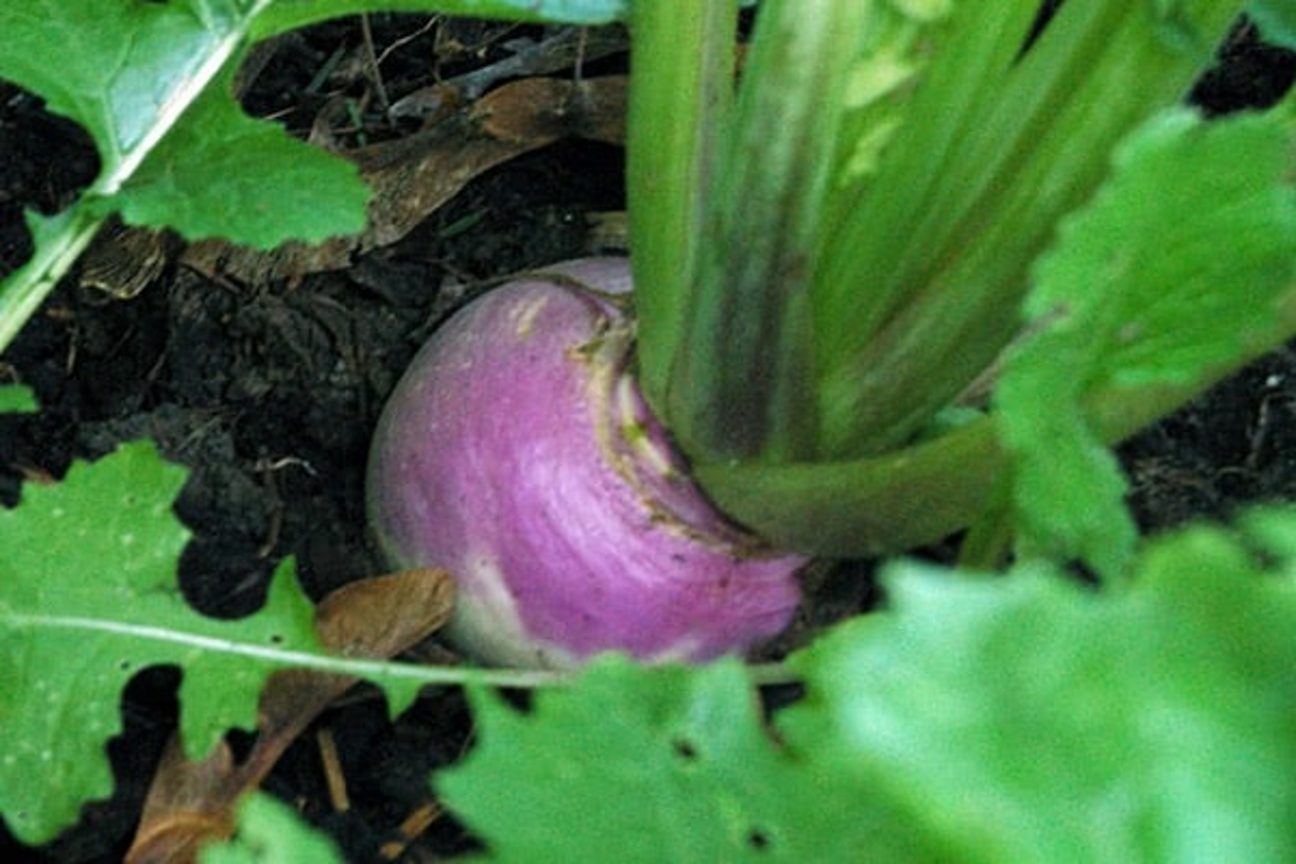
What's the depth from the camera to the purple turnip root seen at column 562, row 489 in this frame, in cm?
54.1 cm
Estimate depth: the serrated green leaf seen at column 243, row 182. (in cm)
50.5 cm
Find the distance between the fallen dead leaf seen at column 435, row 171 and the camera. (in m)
0.613 m
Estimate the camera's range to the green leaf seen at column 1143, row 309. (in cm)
42.3 cm
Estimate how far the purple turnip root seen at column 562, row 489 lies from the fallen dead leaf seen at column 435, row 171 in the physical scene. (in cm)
10.1 cm
